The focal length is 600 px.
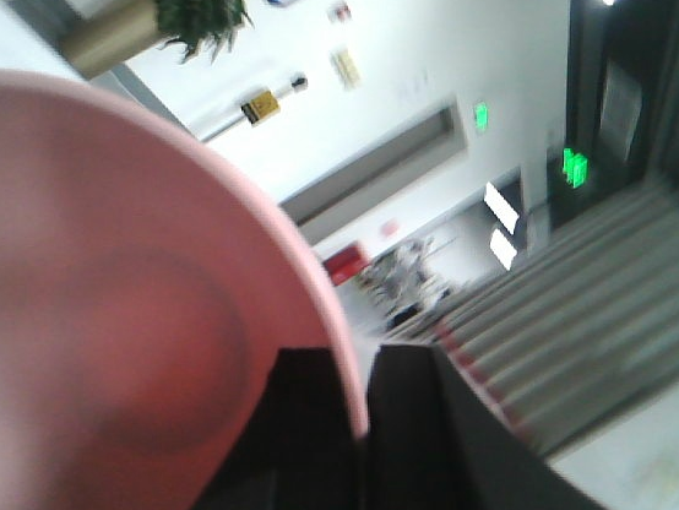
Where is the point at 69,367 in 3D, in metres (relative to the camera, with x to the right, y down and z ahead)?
(-0.072, 0.030, 0.163)

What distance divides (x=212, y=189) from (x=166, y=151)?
13mm

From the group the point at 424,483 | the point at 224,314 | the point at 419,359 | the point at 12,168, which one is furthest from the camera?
the point at 224,314

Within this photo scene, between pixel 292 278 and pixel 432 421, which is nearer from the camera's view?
pixel 432 421

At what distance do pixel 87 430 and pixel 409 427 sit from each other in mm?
111

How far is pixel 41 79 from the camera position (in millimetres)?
105

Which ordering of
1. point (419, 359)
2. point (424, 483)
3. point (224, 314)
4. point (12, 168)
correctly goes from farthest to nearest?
point (224, 314)
point (12, 168)
point (419, 359)
point (424, 483)

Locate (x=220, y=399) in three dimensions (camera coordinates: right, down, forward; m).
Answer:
(-0.030, 0.036, 0.155)

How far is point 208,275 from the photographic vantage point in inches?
5.84

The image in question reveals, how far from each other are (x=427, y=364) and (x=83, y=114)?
0.08 metres

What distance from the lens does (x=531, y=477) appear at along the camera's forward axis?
7.6 centimetres

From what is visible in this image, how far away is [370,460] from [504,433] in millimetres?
19

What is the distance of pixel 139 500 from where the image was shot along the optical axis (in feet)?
0.52

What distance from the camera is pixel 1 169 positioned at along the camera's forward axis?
0.419ft

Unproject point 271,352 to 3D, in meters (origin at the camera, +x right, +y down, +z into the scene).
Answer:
(-0.016, 0.023, 0.145)

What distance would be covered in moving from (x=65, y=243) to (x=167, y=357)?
38 millimetres

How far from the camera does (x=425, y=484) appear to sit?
78 mm

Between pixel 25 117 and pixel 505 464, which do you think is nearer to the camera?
pixel 505 464

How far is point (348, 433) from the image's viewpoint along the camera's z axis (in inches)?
3.49

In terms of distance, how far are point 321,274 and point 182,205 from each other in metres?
0.05

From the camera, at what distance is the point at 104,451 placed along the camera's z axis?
0.537 ft

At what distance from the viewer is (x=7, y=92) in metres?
0.11

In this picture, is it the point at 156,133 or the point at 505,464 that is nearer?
the point at 505,464
